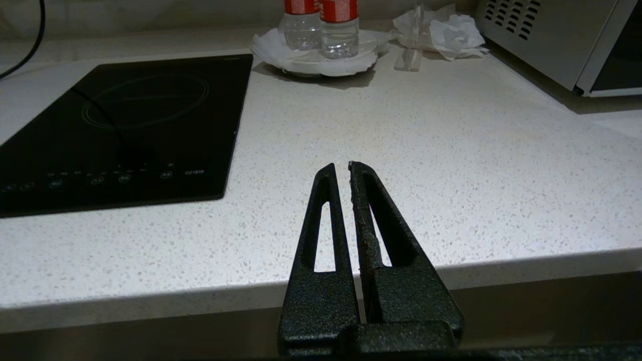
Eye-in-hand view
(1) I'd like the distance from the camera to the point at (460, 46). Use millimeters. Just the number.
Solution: 612
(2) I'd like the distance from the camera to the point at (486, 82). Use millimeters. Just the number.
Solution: 534
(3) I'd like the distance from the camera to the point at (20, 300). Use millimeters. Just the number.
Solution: 258
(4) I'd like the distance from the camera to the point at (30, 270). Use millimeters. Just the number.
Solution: 279
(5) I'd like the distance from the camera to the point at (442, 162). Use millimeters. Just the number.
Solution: 375
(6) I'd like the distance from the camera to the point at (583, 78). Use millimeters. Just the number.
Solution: 431
